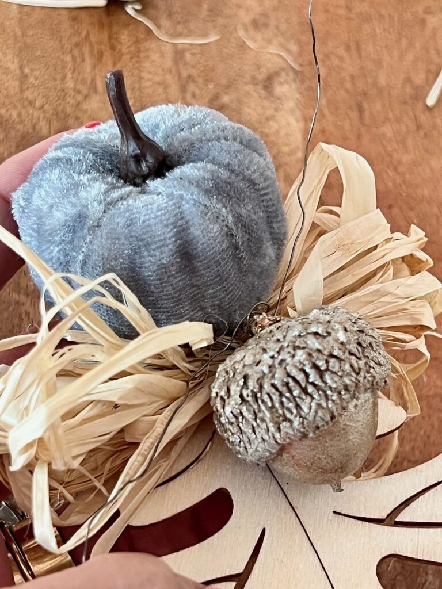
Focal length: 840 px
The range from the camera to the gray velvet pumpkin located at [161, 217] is 0.200 metres.
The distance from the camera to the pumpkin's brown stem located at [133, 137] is 0.209 metres.
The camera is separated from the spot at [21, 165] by 0.265 metres.
